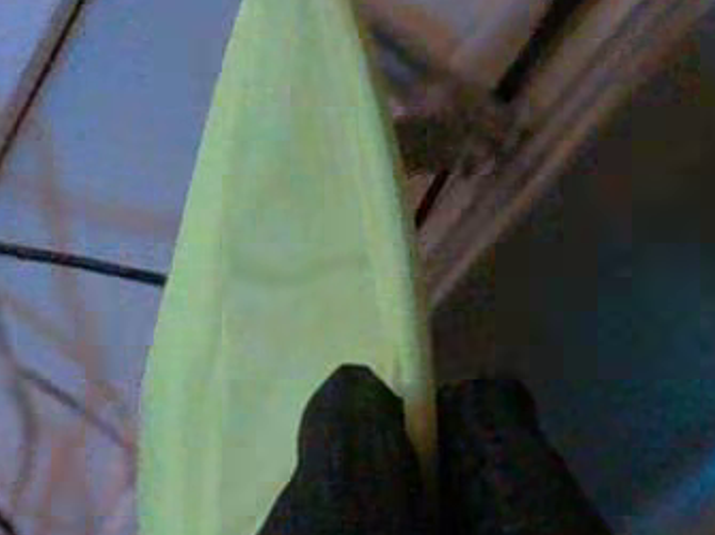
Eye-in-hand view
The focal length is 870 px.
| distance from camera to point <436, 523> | 7.8 centimeters |
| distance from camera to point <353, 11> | 11.0 centimeters |
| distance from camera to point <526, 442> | 7.7 centimeters |
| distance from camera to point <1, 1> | 39.1 centimeters |
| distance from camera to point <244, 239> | 19.6 centimeters |
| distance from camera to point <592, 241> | 35.0 centimeters |
